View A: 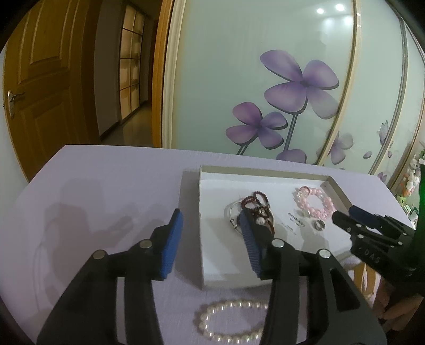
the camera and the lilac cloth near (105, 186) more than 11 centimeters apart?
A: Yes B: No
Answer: A: Yes
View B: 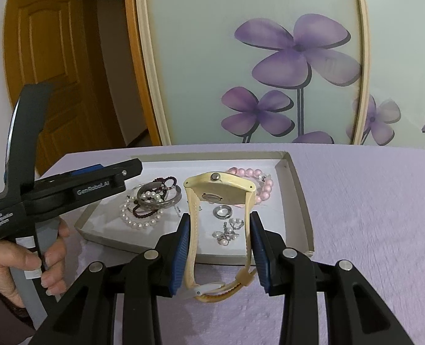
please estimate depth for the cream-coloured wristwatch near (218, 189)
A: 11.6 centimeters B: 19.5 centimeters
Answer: A: 11.6 centimeters
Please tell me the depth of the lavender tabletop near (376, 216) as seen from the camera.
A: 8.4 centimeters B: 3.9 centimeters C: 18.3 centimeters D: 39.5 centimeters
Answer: C: 18.3 centimeters
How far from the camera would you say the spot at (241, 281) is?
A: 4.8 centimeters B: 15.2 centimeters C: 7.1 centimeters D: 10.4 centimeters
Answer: D: 10.4 centimeters
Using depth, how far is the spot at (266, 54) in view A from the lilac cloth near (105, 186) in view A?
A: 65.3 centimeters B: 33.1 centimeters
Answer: A: 65.3 centimeters
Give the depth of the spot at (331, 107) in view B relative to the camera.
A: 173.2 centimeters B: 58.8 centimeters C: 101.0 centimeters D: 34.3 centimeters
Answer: B: 58.8 centimeters
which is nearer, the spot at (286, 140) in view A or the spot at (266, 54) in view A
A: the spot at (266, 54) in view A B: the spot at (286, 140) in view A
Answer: A: the spot at (266, 54) in view A
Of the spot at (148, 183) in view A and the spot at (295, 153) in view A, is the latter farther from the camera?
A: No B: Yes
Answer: B: Yes
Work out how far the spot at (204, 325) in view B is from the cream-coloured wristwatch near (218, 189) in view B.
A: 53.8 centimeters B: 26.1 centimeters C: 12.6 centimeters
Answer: C: 12.6 centimeters
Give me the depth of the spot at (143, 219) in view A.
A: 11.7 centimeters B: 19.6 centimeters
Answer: B: 19.6 centimeters
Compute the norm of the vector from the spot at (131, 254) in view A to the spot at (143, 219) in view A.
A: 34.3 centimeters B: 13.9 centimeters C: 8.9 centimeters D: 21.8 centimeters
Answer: B: 13.9 centimeters
